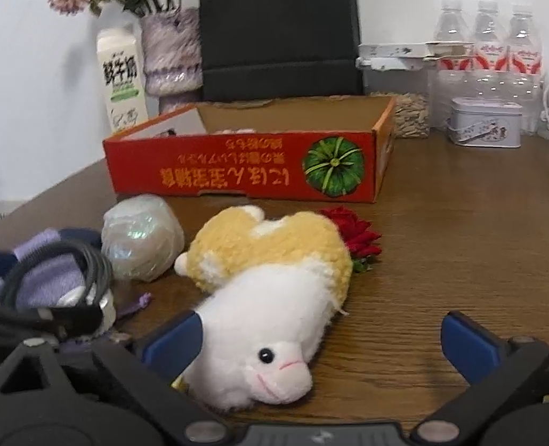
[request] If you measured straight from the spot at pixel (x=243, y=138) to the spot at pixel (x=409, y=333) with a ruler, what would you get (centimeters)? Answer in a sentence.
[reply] Taking depth into account, the spot at pixel (x=243, y=138) and the spot at pixel (x=409, y=333) are 25.0cm apart.
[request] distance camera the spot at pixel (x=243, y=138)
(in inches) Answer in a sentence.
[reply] Relative to the camera, the spot at pixel (x=243, y=138) sits at a depth of 15.0in.
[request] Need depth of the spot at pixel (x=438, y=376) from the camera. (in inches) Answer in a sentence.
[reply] The spot at pixel (x=438, y=376) sits 6.9in from the camera.
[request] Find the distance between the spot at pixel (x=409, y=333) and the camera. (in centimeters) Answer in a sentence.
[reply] The estimated depth of the spot at pixel (x=409, y=333) from the camera is 20.8cm.
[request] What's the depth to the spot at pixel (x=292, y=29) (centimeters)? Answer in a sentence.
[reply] The camera sees the spot at pixel (x=292, y=29) at a depth of 54.7cm.
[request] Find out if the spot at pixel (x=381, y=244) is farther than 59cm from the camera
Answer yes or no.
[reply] No
